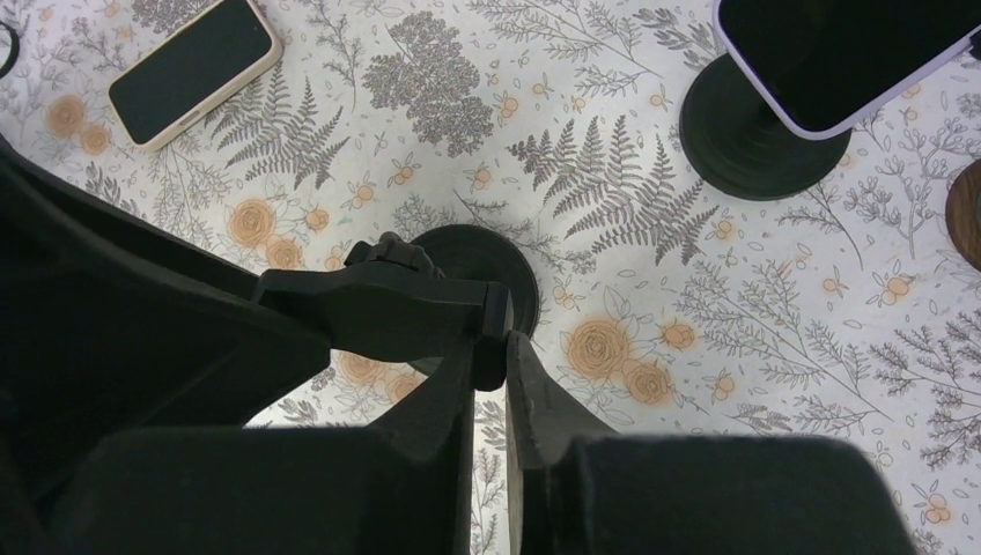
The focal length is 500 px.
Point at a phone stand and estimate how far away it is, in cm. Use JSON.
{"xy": [754, 161], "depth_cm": 34.0}
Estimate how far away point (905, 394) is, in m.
0.32
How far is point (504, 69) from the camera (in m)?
0.39
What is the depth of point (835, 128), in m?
0.19
